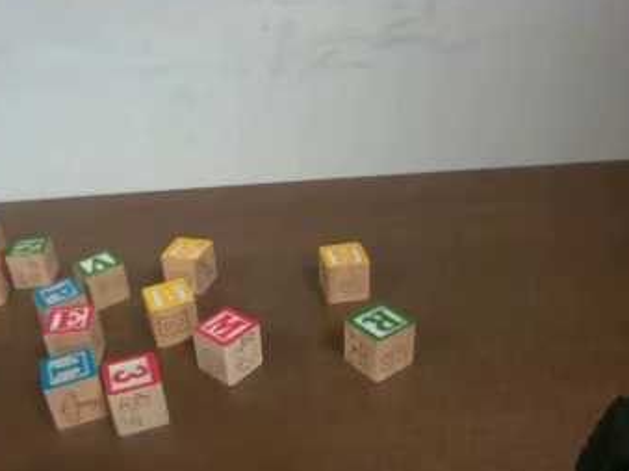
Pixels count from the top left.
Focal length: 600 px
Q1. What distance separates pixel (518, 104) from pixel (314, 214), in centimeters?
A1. roughly 22.7 cm

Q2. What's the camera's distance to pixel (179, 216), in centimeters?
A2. roughly 56.7 cm

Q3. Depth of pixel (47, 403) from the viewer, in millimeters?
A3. roughly 347 mm

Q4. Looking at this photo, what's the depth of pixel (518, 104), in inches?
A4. roughly 24.0 in

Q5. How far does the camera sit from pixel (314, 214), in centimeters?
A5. roughly 56.0 cm

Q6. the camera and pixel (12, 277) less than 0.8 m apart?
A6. yes

